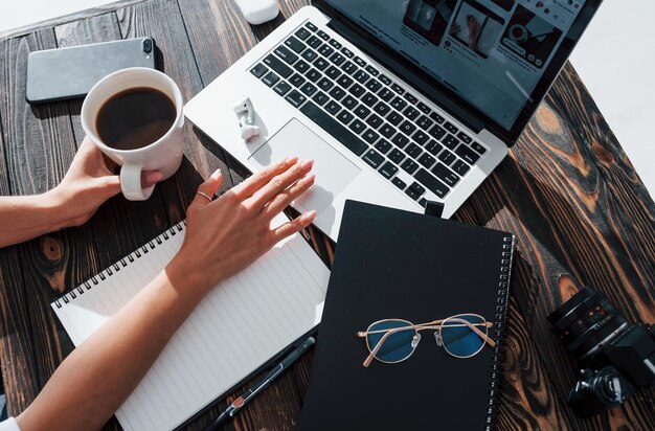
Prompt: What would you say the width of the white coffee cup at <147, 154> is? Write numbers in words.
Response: ten centimetres

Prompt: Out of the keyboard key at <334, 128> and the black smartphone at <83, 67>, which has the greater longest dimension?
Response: the black smartphone

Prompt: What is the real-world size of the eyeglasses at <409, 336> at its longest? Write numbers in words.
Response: thirteen centimetres

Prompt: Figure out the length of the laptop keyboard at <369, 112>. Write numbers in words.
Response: twenty-six centimetres

